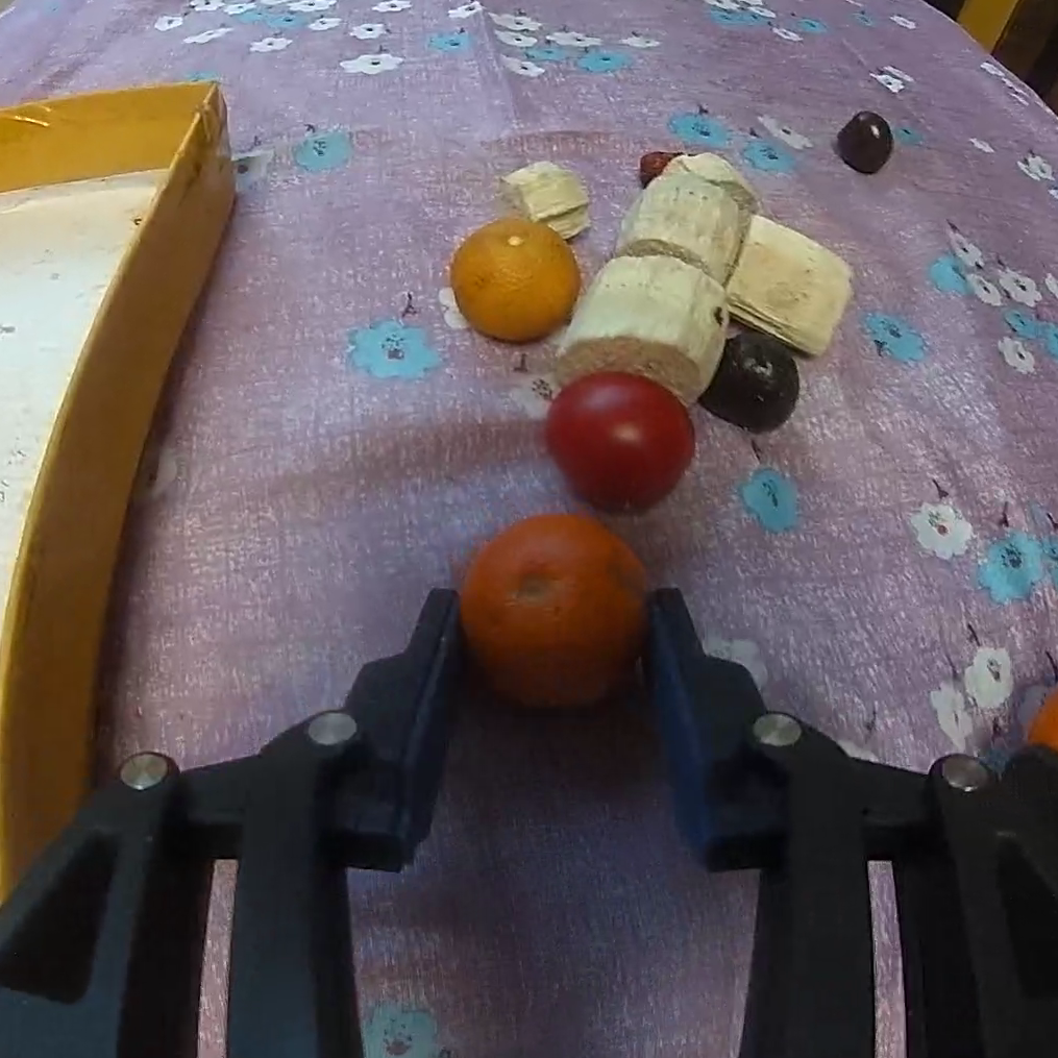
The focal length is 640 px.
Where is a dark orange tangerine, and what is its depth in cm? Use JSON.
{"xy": [554, 610], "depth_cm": 10.3}
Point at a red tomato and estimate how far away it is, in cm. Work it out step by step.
Location: (619, 441)
Opposite edges: (555, 399), (678, 481)
Apparent span = sqrt((678 - 555)^2 + (481 - 399)^2) = 148 px
Actual span ≈ 3.2 cm
Distance = focal length * actual span / apparent span = 640 * 3.2 / 148 = 13.8 cm
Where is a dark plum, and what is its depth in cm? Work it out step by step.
Location: (752, 380)
Opposite edges: (736, 426), (776, 339)
Apparent span = sqrt((776 - 736)^2 + (426 - 339)^2) = 96 px
Actual span ≈ 2.5 cm
Distance = focal length * actual span / apparent span = 640 * 2.5 / 96 = 16.7 cm
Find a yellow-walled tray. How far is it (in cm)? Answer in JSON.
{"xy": [72, 389], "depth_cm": 9.8}
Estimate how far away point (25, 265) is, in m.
0.158
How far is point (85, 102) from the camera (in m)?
0.151
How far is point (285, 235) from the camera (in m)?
0.179
